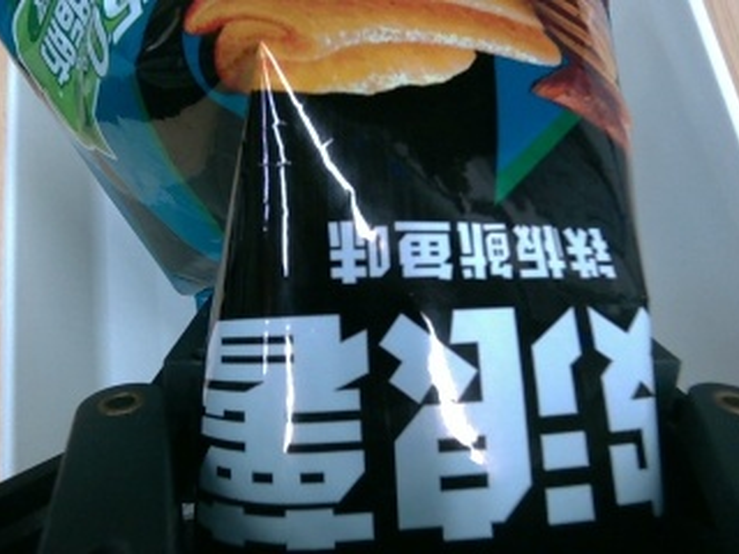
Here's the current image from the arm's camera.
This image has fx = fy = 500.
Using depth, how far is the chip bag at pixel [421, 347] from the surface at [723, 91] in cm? Estimated: 13.6 centimetres.
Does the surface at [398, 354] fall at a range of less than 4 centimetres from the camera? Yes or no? No.
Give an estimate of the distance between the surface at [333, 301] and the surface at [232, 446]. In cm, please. Roughly 2.3 centimetres in a straight line.
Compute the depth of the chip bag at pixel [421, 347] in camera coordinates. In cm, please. The chip bag at pixel [421, 347] sits about 6.2 centimetres away.
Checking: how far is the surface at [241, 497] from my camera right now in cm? Approximately 6.2 centimetres.
